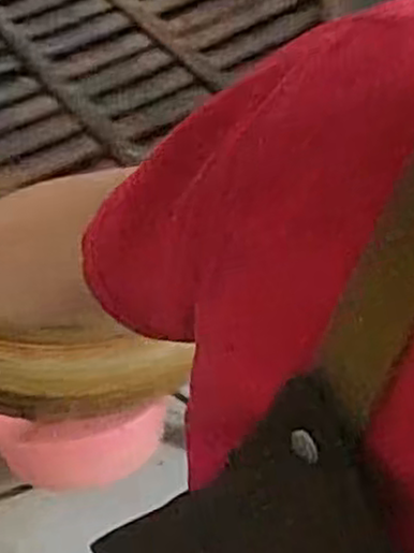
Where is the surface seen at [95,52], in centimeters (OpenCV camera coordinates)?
(-10.1, -20.3, 74.6)

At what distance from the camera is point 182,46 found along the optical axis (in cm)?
76.5

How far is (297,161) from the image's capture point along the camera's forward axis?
298mm

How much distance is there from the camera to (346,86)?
282mm

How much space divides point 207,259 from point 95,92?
408mm

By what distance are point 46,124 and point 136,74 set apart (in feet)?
0.33

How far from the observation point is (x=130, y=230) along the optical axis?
39.8cm

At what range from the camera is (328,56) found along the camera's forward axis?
0.29 meters

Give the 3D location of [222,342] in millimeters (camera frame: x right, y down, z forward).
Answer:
(6, 27, 346)

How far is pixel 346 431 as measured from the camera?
261mm

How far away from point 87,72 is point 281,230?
0.47 m

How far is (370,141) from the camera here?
274mm

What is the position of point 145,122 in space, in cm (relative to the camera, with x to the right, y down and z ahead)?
(-5.3, -12.9, 69.8)

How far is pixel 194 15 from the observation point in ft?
2.58

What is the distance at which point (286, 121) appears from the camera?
29.7 centimetres
